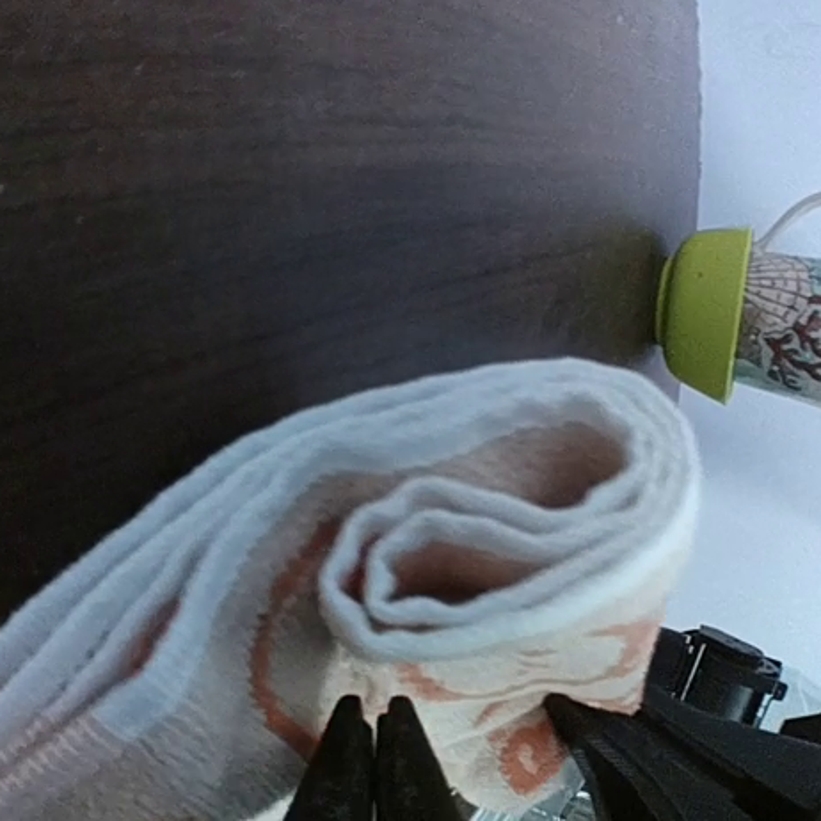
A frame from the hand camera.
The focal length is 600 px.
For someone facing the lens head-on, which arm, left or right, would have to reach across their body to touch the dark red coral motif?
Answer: right
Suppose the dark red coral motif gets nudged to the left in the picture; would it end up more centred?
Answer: yes
